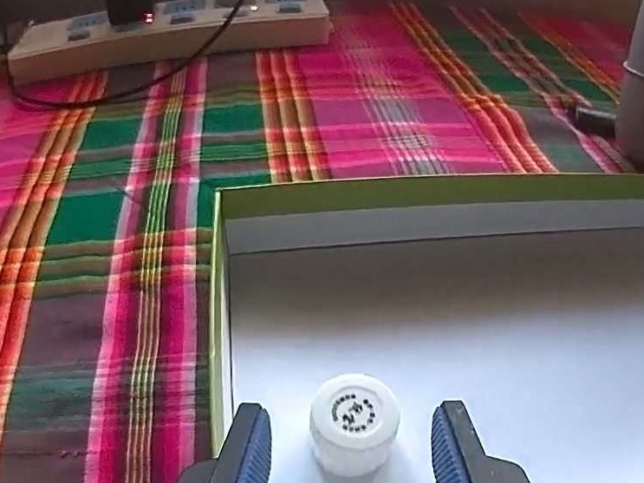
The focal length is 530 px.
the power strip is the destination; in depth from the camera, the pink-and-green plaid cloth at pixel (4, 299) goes farther
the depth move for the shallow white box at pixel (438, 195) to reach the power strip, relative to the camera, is farther
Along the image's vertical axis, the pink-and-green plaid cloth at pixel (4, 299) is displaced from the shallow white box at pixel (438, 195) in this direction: down.
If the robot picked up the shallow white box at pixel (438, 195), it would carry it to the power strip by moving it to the left in the frame.
